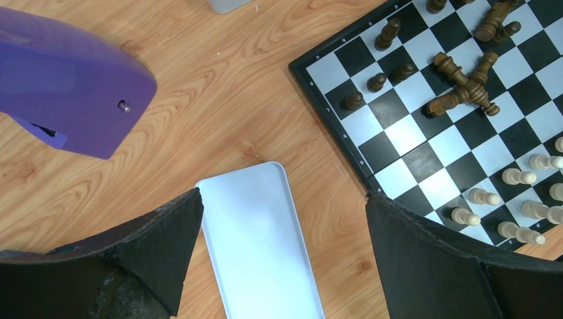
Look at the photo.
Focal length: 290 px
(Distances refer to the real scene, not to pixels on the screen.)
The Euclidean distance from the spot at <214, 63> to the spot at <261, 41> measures 2 inches.
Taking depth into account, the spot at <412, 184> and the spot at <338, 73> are 5 inches apart.
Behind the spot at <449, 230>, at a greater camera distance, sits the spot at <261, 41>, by 9 inches.
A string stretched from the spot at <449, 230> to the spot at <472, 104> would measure 10 inches.
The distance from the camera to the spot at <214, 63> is 12 inches.
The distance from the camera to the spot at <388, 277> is 5 inches.
